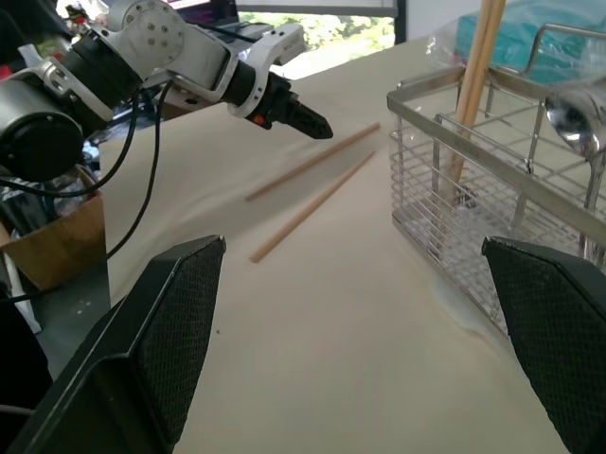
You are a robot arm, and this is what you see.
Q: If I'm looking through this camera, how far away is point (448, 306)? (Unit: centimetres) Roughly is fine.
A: roughly 29 cm
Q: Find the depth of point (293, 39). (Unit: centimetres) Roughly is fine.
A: roughly 44 cm
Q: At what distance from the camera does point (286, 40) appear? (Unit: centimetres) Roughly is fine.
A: roughly 43 cm
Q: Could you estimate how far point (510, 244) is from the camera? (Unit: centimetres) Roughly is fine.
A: roughly 9 cm
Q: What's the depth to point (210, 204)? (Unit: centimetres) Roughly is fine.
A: roughly 45 cm
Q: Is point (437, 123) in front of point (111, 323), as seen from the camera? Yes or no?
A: no
